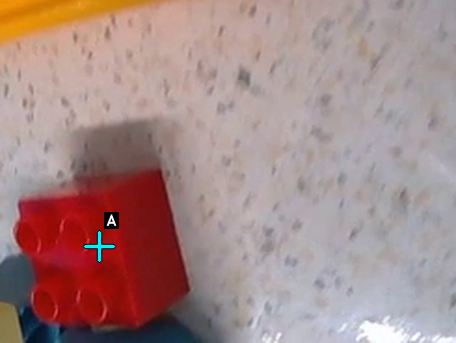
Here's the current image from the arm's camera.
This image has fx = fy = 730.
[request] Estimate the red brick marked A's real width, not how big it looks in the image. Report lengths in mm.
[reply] 36 millimetres.
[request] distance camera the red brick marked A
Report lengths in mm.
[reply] 163 millimetres.
